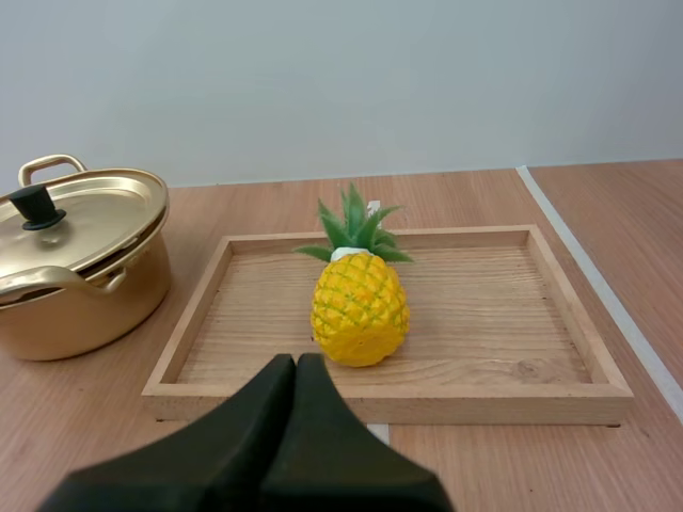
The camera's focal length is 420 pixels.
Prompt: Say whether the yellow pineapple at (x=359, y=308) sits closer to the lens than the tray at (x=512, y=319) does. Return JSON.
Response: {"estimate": true}

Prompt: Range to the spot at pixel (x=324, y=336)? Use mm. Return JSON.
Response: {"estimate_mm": 227}

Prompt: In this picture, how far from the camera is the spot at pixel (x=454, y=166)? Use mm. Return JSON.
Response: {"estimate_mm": 467}

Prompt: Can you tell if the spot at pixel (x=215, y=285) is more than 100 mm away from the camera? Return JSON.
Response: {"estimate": true}

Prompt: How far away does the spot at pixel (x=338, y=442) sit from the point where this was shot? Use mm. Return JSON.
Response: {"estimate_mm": 67}

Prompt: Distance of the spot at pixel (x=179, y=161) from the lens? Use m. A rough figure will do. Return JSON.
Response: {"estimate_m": 0.48}

